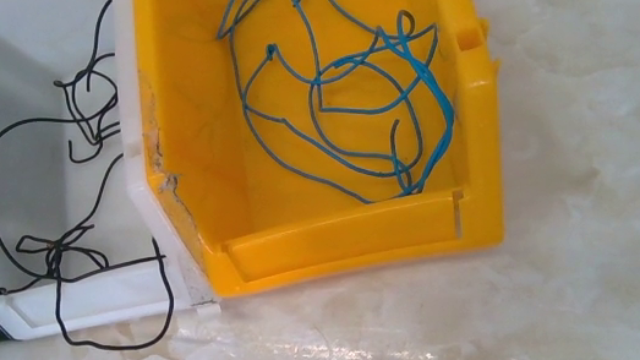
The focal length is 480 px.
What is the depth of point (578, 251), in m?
0.195
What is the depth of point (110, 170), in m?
0.287
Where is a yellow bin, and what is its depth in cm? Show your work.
Location: (370, 245)
Edges: (120, 125), (497, 104)
Span in pixels = sqrt((497 - 120)^2 + (125 - 104)^2) = 378 px
Physical span ≈ 13.7 cm
Distance from the camera = focal length * physical span / span in pixels = 480 * 13.7 / 378 = 17.4 cm
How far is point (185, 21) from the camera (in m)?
0.221
